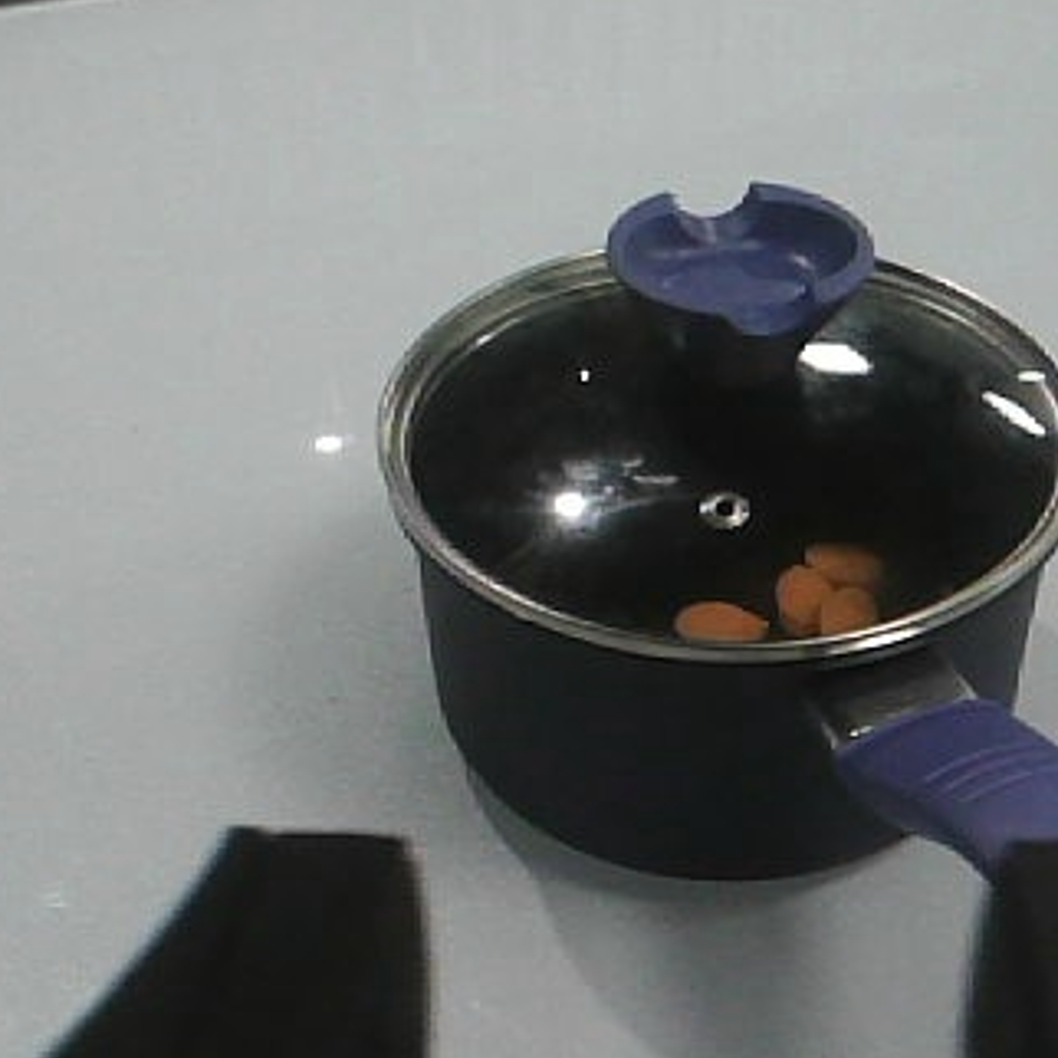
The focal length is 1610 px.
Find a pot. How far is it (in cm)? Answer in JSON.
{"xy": [570, 415], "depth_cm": 45.6}
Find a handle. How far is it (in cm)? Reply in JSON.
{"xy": [957, 773], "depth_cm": 30.6}
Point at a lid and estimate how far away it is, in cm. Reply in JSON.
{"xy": [790, 543], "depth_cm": 46.6}
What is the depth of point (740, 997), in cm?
38.0
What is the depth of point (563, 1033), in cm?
37.3
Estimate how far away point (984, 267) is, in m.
0.624
